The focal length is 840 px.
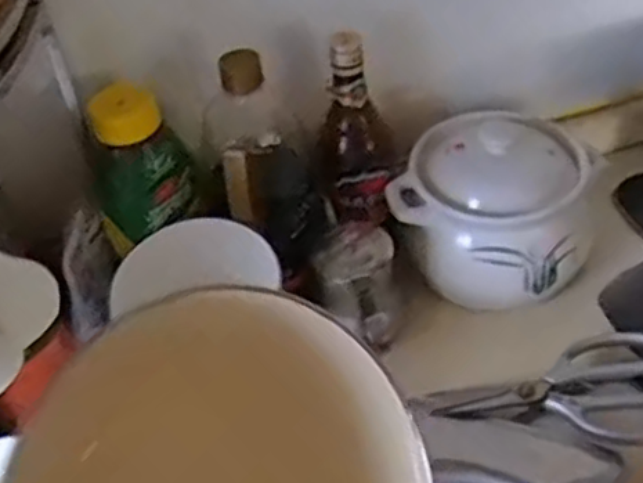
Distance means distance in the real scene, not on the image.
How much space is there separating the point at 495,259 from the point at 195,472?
0.393 meters

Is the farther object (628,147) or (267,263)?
(628,147)

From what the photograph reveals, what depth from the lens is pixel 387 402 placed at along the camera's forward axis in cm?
41.4

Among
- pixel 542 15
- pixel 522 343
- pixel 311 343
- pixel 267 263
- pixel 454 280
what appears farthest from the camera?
pixel 542 15

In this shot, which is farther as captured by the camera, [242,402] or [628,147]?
[628,147]

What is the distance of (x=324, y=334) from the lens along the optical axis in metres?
0.409

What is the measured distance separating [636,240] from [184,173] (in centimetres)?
45.0

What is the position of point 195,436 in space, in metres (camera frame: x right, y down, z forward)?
(-0.063, 0.097, 0.422)

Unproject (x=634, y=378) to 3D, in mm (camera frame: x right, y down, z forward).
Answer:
(256, 112, 688)

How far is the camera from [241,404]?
42.4cm

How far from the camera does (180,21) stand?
124.8 centimetres

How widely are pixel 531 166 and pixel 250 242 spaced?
255 millimetres

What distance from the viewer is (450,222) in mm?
733

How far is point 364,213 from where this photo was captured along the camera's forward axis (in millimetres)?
802

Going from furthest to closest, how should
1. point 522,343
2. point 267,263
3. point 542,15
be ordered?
point 542,15, point 522,343, point 267,263

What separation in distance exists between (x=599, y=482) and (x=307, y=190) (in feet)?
1.085

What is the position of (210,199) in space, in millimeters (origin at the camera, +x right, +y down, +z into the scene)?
(-98, -37, 743)

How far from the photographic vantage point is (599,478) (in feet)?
2.043

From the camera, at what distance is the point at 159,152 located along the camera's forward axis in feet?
2.253

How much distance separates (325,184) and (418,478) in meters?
0.388

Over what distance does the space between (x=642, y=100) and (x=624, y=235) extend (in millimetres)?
166

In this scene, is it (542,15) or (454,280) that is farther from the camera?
(542,15)

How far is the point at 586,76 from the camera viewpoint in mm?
1007
